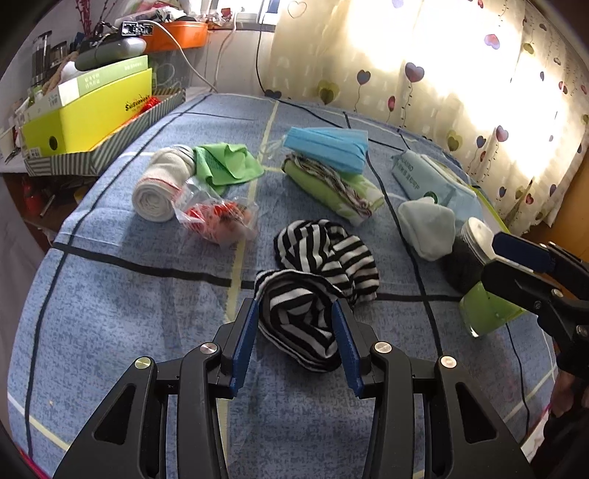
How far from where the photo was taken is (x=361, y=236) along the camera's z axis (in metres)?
0.217

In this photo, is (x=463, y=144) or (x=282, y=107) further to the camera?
(x=463, y=144)

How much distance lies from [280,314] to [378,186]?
0.785 feet

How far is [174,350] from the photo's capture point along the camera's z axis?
115mm

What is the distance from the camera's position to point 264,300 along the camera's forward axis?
12.8 cm

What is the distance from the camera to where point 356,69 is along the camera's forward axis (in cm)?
43.3

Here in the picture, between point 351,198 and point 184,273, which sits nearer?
point 184,273

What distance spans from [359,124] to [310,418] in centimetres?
55.8

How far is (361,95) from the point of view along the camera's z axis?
1.620 feet

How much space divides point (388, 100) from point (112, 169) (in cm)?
65.6

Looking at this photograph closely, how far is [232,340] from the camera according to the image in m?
0.083

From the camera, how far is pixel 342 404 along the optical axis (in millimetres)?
115

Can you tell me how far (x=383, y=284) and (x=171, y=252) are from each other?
0.580 feet

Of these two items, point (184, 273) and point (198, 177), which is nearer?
point (184, 273)

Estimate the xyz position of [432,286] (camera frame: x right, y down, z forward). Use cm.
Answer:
(14.2, 4.0, 19.5)

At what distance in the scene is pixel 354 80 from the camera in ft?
1.505

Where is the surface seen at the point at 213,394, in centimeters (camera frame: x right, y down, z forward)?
(-2.8, 5.1, 6.3)

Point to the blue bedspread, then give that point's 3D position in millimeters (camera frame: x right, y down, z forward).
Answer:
(129, 313), at (-111, 45, 120)
